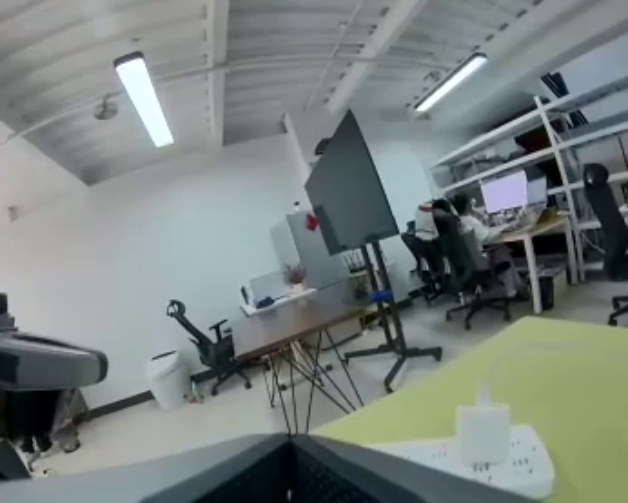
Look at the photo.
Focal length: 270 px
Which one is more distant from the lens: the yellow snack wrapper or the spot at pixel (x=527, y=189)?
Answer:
yellow snack wrapper not visible
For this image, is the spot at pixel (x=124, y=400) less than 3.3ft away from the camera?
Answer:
no
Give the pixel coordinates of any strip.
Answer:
(x=516, y=467)
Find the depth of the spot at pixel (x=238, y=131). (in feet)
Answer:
10.9ft
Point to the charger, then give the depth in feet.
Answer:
(x=485, y=429), 0.7ft
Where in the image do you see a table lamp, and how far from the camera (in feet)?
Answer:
no table lamp in view
